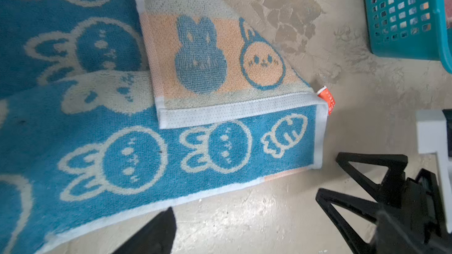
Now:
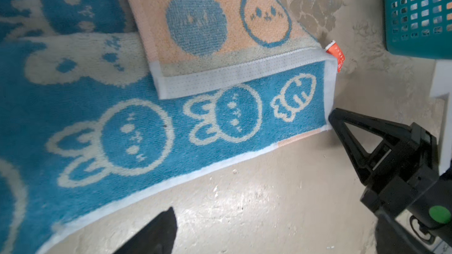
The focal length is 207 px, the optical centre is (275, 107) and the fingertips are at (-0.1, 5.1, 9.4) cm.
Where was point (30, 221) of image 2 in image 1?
[29, 230]
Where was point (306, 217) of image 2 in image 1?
[296, 224]
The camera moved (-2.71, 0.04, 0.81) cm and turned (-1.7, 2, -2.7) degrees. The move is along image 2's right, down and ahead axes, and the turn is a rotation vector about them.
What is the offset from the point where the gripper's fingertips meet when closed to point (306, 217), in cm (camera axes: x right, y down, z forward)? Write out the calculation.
In image 1: (296, 224)
Lens distortion: small
Without the rotation = (296, 224) rotated by (1.7, -2, 2.7) degrees = (283, 216)
Disparity in x = 283 − 306 = -23 px
Pixels from centre = 283 − 275 = 8 px
Depth = (focal length × move right − pixels from centre × move ahead) ÷ disparity = (207 × (-2.71) − 8 × 0.81) ÷ (-23) = (-560.97 − 6.48) ÷ (-23) = -567.45 ÷ (-23) = 24.7 cm
Right of the camera ≈ 3.8 cm
Down from the camera ≈ 12.4 cm
Offset = (right, down, depth) − fingertips = (3.8, 12.4, 24.7) − (-0.1, 5.1, 9.4) = (3.9, 7.3, 15.3) cm
If I closed now, would that point be between the fingertips? no
